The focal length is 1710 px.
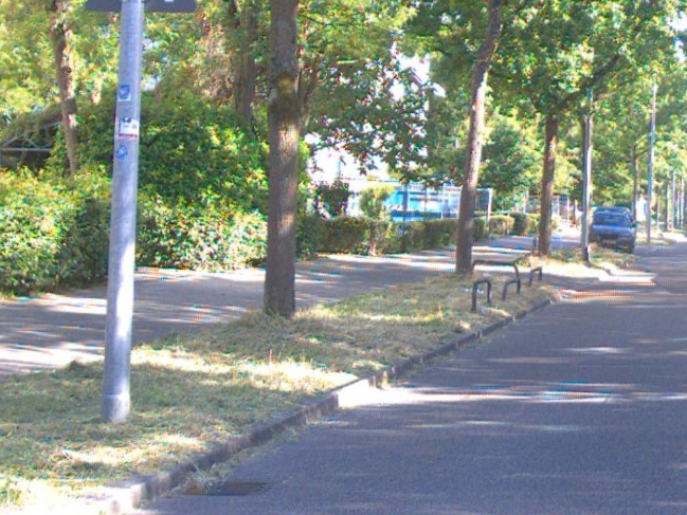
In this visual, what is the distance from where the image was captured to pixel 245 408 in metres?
12.6

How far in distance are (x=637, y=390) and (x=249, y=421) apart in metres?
4.44

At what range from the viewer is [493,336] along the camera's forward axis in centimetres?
2227

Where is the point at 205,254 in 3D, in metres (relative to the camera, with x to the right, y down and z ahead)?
(-2.55, -0.06, 32.25)

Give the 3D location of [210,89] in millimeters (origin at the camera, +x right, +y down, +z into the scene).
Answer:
(-3063, -3713, 39933)

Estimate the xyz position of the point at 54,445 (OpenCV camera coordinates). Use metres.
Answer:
(-1.83, 1.14, 11.15)

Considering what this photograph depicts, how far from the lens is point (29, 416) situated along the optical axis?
12254 mm

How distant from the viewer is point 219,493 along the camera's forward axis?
1032 cm

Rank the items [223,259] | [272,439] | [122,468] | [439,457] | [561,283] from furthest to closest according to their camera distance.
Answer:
[561,283] → [223,259] → [272,439] → [439,457] → [122,468]

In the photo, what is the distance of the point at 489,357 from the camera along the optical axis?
19066 mm

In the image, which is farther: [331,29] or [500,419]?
[331,29]

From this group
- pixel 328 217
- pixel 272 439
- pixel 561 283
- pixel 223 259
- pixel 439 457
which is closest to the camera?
pixel 439 457

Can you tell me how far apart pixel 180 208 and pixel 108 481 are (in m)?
22.7

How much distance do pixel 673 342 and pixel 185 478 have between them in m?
11.6

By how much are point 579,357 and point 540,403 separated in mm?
4387

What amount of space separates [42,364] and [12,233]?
686 centimetres

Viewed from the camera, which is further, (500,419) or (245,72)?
(245,72)

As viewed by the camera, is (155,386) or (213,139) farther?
(213,139)

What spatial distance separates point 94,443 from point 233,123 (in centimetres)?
2479

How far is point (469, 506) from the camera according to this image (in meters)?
9.54

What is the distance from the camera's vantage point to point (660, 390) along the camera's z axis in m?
15.2

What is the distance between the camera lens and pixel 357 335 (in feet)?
60.7

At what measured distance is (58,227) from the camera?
24.4 m
